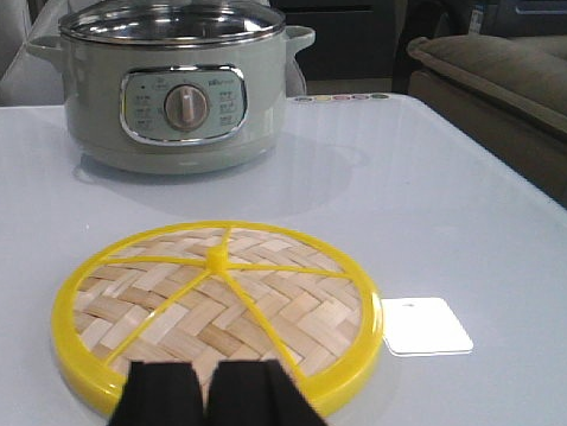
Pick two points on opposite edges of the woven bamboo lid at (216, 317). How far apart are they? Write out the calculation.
Real size ≈ 21.1 cm
Edge pixels: (52, 316), (381, 318)
Size in pixels = √((381 - 52)² + (318 - 316)²) = 329 px
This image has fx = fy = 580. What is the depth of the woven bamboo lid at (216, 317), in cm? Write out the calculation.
Distance from the camera = focal length × real size / size in pixels = 580 × 21.1 / 329 = 37.2 cm
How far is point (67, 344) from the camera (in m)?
0.357
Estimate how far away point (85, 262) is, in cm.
43.8
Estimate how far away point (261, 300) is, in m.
0.365
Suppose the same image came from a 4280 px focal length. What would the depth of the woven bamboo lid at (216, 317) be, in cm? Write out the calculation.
Distance from the camera = focal length × real size / size in pixels = 4280 × 21.1 / 329 = 274.5 cm
